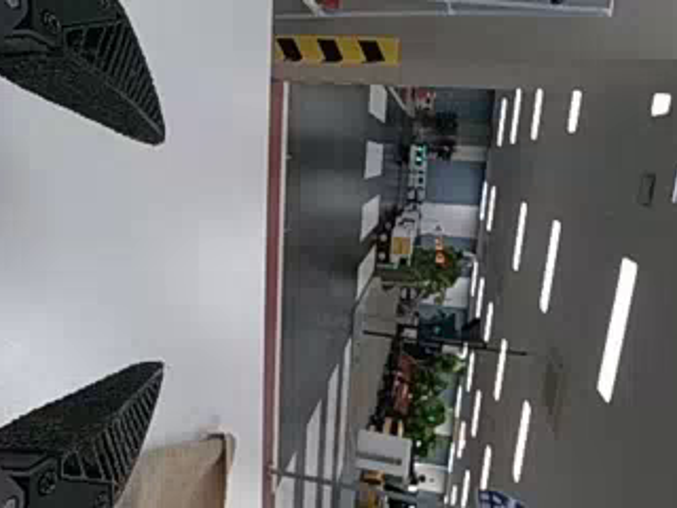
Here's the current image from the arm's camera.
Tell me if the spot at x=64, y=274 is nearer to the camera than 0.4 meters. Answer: yes
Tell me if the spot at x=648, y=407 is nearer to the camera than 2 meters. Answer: no
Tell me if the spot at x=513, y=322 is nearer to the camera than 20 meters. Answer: yes
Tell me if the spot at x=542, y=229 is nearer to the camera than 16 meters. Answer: yes
